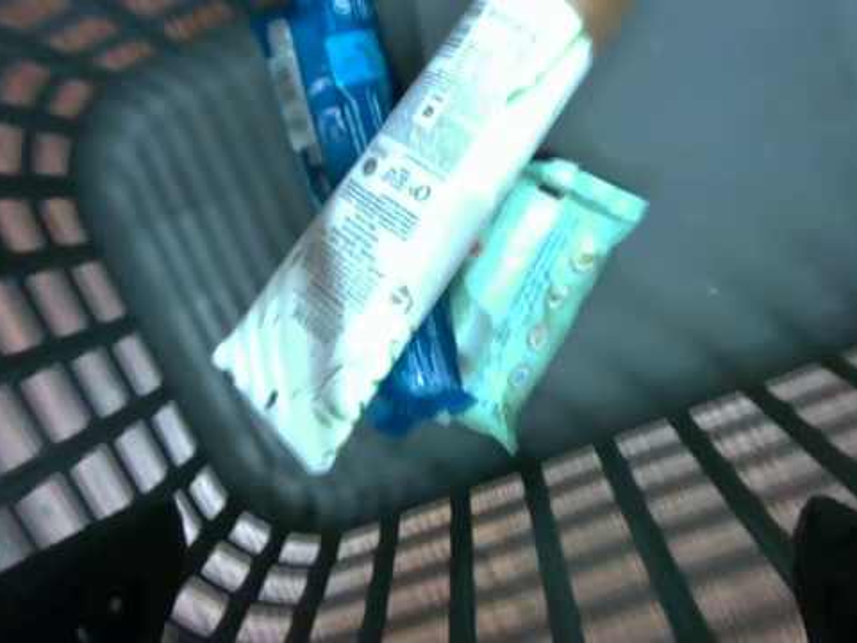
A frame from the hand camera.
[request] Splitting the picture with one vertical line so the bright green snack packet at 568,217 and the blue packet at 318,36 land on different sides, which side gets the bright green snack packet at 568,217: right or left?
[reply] right
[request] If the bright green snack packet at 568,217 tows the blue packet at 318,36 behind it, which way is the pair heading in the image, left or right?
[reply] right
